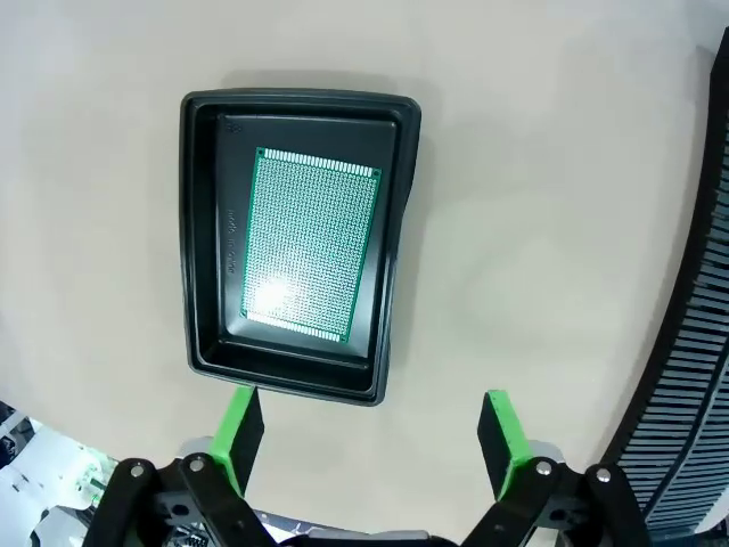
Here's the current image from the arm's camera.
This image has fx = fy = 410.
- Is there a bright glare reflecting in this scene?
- Yes, there is.
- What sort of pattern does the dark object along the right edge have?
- It has rows of narrow, parallel slots.
- Out of the surface at (576,114) and the tray @ (302,361), which one is the farther away? Return JSON.
- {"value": "tray @ (302,361)"}
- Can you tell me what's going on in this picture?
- A black plastic tray with a green perforated circuit board inside sits on a pale surface. Two gripper fingers with bright green pads reach in from the bottom edge. On the right, there is part of a dark slotted object.
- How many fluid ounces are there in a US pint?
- There are 16 US fluid ounces in a US pint.
